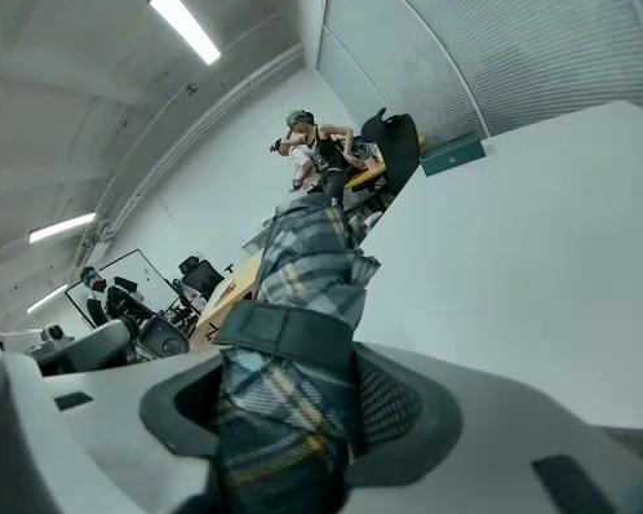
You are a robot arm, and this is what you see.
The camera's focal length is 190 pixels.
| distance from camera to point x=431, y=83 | 1.0 metres |
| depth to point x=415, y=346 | 0.3 metres |
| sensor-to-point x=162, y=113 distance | 1.6 metres |
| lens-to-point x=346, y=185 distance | 1.7 metres |
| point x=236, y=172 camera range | 2.8 metres |
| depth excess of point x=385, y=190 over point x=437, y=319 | 2.2 metres |
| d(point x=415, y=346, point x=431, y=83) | 1.7 metres |
